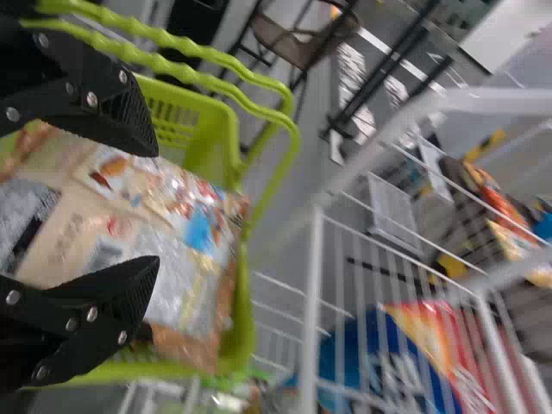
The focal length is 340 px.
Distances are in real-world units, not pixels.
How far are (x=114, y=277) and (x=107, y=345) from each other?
0.02 m

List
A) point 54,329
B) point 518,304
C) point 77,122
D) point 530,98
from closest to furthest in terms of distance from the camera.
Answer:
point 54,329, point 77,122, point 530,98, point 518,304

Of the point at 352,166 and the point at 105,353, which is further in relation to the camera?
the point at 352,166

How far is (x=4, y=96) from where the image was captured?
8.9 centimetres

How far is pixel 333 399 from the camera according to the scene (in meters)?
0.36

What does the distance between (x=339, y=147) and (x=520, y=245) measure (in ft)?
4.96

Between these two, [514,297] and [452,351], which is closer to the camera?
[452,351]

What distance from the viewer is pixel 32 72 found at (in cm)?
10.0

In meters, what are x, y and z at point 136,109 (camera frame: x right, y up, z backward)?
(-0.060, 0.040, -0.142)

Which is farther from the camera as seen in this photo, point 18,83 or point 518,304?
point 518,304

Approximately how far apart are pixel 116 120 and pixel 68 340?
0.254ft

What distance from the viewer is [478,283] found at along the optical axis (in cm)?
42.4

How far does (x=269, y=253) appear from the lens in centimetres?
44.0

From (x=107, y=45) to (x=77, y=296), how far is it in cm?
17.0

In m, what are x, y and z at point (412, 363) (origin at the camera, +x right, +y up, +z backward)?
(0.135, -0.162, -0.343)

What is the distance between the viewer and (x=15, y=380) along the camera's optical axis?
8.9cm

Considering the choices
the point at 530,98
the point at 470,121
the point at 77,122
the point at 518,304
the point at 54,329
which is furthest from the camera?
the point at 470,121

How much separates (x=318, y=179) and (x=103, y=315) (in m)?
1.97

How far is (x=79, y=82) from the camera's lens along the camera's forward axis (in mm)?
107

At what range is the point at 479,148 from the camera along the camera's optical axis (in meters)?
2.04

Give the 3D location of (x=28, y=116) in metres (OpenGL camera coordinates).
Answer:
(-0.068, 0.024, -0.091)

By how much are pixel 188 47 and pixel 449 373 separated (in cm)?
38.5

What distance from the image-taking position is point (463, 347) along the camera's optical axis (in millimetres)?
366
